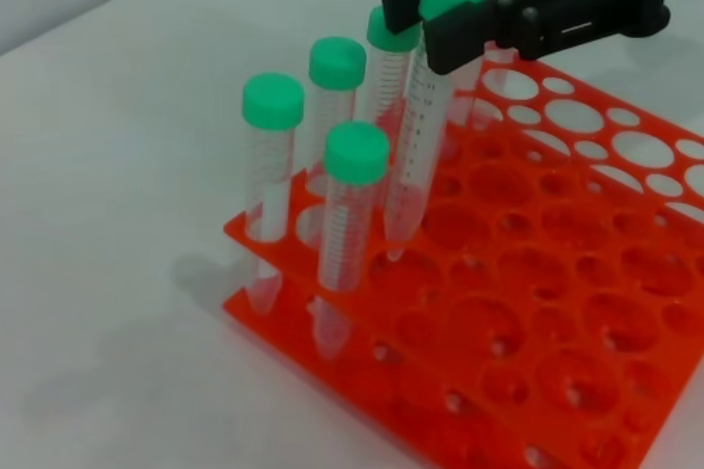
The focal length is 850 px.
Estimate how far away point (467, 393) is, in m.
0.279
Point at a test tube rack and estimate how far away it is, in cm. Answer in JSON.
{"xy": [530, 346], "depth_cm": 29.9}
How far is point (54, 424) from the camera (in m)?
0.311
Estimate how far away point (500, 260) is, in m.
0.337
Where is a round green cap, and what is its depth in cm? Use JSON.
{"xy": [357, 146], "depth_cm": 26.4}
